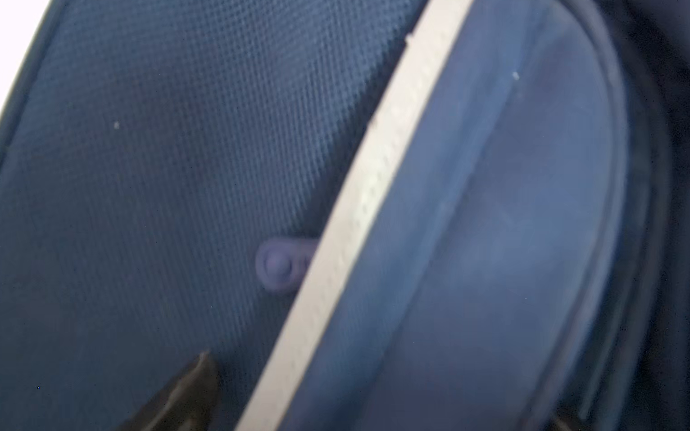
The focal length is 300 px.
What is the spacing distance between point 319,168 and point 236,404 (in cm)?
7.0

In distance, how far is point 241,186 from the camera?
8.9cm

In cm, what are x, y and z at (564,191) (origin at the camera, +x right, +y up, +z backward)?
(4.9, 0.5, -6.6)

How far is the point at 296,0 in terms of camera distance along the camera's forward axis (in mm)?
78

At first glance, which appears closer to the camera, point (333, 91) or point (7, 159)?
point (333, 91)

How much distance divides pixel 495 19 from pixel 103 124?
11.3 centimetres

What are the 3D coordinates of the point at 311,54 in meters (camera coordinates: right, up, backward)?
(-0.009, 0.040, -0.079)

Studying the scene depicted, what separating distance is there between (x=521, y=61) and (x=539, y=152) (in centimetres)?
1.9

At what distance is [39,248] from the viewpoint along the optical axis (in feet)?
0.326

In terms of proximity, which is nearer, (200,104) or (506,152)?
(506,152)

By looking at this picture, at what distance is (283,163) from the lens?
85 millimetres

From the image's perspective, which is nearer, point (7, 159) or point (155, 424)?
point (155, 424)

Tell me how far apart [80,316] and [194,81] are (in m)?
0.078

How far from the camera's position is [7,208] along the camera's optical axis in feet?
0.326

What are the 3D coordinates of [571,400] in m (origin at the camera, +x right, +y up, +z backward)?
(0.064, -0.048, -0.086)

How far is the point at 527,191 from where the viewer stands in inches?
2.64

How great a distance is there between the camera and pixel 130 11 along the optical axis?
0.293 feet

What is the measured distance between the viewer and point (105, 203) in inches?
3.78

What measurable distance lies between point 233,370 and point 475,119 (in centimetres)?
9.3

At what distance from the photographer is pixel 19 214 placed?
9.9 centimetres

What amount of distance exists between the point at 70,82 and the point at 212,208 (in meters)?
0.061
